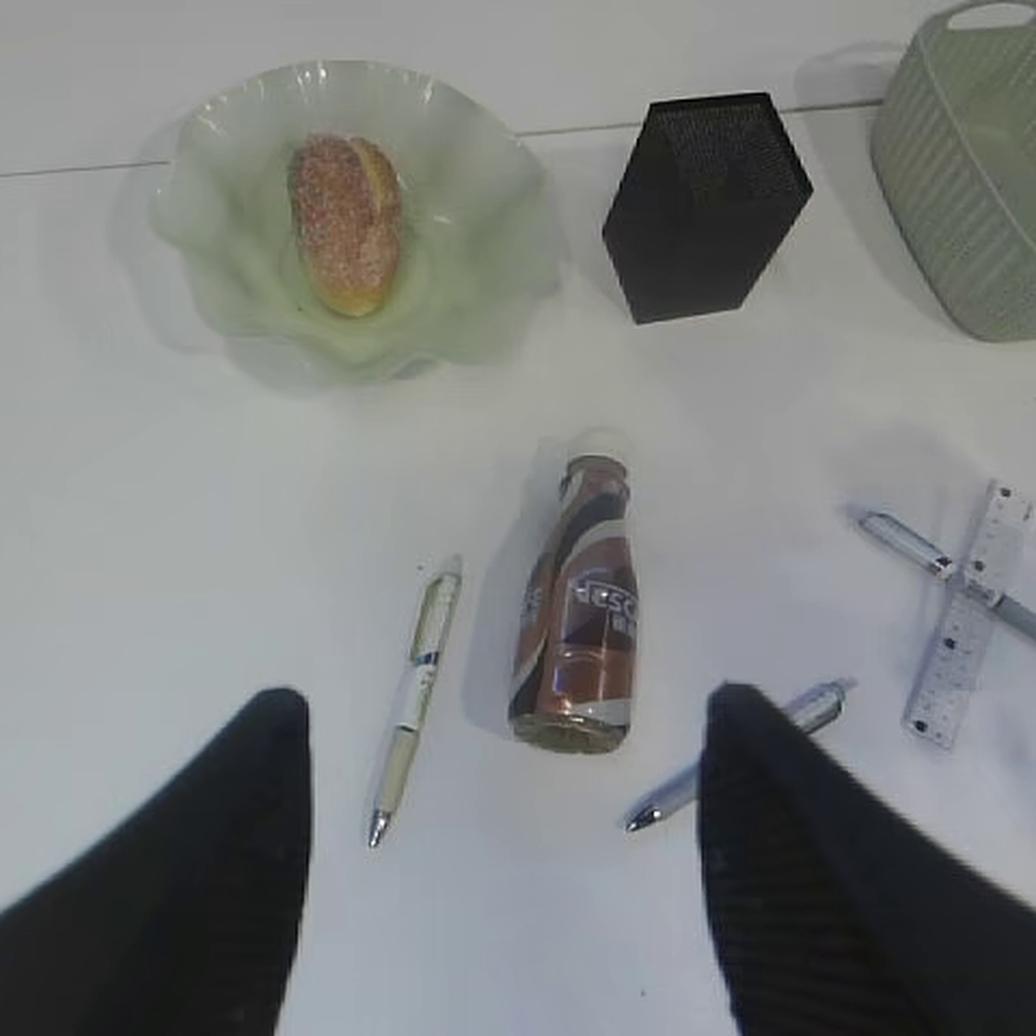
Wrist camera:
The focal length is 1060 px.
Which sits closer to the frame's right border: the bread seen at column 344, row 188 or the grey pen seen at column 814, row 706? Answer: the grey pen
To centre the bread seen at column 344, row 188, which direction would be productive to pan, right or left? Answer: left
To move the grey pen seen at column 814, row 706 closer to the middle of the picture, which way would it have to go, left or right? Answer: left
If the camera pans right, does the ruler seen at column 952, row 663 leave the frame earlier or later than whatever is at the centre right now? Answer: later
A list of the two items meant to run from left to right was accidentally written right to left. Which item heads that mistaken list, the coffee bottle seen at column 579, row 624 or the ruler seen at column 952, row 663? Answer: the ruler
